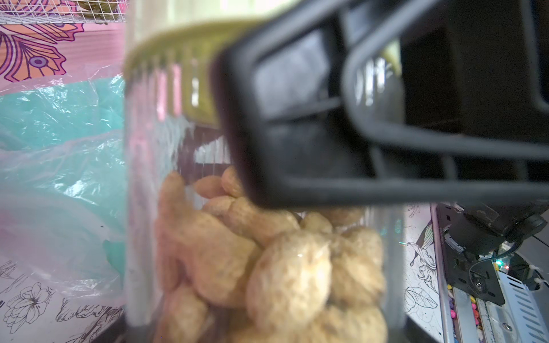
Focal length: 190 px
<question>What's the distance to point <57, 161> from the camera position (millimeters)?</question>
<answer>Depth: 122 millimeters.</answer>
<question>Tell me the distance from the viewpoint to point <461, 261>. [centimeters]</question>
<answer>35 centimeters or so.</answer>
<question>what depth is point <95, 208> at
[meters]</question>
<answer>About 0.13 meters.</answer>
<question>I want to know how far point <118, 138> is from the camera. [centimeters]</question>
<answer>It's 15 centimeters away.</answer>
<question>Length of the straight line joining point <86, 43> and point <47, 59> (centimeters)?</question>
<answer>Roughly 8 centimeters.</answer>
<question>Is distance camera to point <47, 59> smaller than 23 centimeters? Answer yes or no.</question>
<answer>no</answer>
